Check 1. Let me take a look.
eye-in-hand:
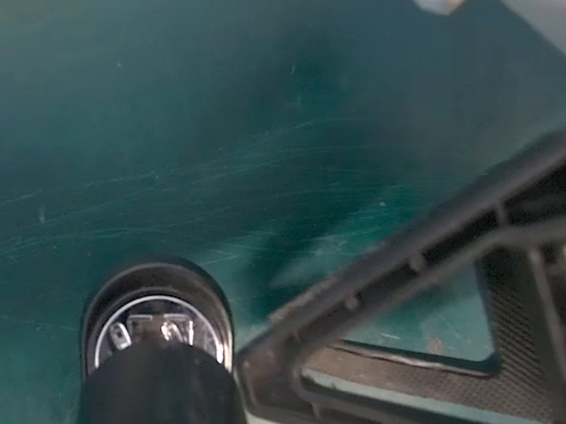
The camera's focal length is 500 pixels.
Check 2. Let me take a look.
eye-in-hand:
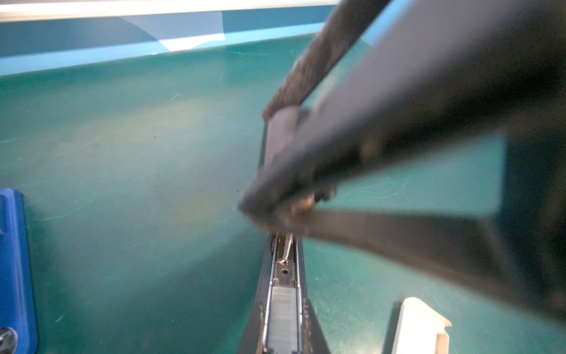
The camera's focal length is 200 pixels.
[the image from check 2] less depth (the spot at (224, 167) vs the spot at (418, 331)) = the spot at (418, 331)
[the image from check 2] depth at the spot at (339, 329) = 17 cm
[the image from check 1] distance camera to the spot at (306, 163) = 19 cm
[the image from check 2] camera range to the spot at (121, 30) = 31 cm
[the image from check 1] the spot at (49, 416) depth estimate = 15 cm
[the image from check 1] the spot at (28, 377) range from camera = 15 cm
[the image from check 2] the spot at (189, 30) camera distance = 36 cm
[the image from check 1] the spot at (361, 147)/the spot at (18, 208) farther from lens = the spot at (361, 147)
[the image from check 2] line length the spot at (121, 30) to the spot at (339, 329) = 47 cm
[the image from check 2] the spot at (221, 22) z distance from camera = 39 cm
